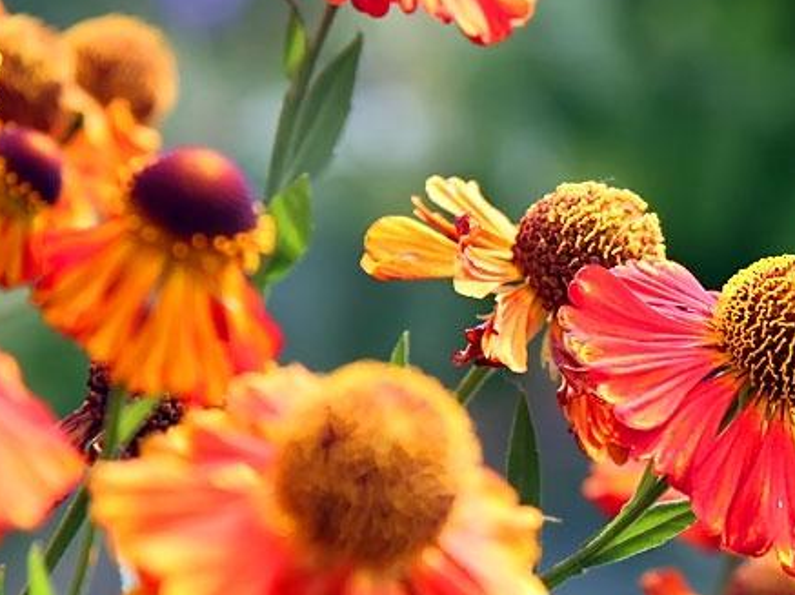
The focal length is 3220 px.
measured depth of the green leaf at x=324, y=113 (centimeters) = 29.5
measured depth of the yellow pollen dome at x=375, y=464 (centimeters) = 23.0
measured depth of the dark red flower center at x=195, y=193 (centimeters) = 28.2
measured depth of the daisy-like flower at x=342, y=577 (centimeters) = 22.9
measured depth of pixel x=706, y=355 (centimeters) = 29.0
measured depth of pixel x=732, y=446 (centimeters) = 27.8
